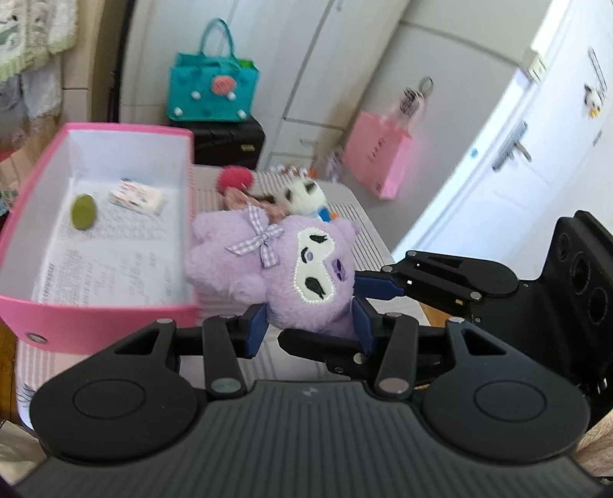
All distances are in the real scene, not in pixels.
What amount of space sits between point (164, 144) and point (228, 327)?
363mm

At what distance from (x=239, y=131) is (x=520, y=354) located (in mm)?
1022

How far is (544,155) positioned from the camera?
875 millimetres

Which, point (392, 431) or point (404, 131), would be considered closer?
point (392, 431)

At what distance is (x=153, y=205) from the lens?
14.41 inches

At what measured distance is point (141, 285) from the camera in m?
0.30

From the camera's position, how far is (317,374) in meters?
0.32

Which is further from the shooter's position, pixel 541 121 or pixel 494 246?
pixel 494 246

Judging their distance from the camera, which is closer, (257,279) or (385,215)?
(257,279)

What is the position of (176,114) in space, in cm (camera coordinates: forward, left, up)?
(81.6, 43.9, 40.7)

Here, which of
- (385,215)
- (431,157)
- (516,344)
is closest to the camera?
(516,344)

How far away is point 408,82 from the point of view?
3.339 feet

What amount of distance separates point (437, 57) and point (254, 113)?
2.608 ft

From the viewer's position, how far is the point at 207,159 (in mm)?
945

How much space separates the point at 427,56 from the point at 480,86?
0.31m

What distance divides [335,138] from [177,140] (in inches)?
44.96

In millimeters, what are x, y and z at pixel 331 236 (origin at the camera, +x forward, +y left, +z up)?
(169, -14, 0)

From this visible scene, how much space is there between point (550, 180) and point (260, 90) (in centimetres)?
142.7

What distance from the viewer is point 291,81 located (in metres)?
1.07

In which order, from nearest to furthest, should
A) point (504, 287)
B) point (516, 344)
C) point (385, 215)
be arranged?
point (516, 344) → point (504, 287) → point (385, 215)

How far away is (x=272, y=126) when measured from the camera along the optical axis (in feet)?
4.00

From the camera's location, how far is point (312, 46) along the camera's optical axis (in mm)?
976

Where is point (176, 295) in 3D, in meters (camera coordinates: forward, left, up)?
(0.307, 0.155, -0.070)
